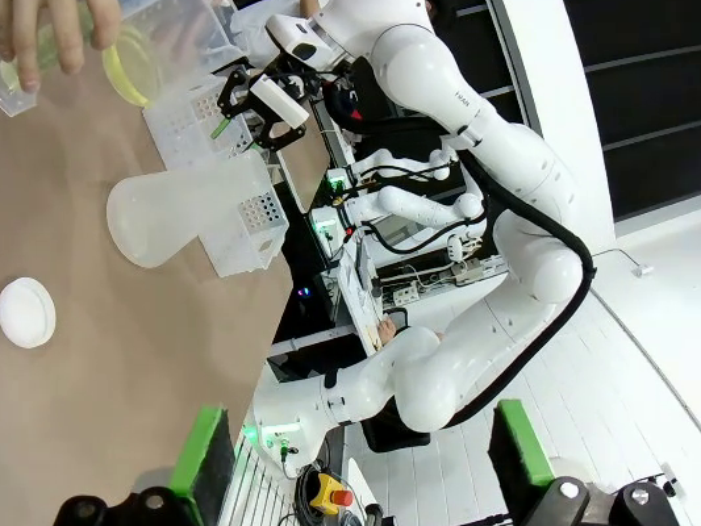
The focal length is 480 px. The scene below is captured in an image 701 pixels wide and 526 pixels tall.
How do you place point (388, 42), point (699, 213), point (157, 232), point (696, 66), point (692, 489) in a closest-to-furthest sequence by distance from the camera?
point (157, 232) < point (388, 42) < point (692, 489) < point (696, 66) < point (699, 213)

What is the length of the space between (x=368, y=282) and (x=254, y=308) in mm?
1865

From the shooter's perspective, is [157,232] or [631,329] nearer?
[157,232]

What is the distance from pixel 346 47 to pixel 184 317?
39.3cm

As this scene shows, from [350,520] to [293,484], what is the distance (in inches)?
8.60

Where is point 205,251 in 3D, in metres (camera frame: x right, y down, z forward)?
(-0.209, -0.017, 0.665)

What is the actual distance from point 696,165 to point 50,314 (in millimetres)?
5763

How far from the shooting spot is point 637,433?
2.603 meters

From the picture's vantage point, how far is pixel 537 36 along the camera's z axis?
12.474 ft

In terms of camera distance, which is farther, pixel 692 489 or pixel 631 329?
pixel 631 329

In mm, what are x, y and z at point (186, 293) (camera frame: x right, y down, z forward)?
(-208, 38, 576)

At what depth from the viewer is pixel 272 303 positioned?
2.811 ft

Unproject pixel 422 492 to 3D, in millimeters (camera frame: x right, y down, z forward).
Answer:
(483, 1543, 2924)

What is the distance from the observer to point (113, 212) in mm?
459

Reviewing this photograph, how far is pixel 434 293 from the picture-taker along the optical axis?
16.953 ft

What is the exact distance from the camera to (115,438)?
36.3 centimetres

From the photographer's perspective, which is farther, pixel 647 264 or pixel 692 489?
pixel 647 264

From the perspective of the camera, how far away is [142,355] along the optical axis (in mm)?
447

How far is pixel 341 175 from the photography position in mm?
2759

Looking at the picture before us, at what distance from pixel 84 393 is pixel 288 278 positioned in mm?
653

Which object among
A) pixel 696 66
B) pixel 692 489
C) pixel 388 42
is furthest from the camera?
pixel 696 66

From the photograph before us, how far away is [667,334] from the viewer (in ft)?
10.387

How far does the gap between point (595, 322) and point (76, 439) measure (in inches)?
160.38
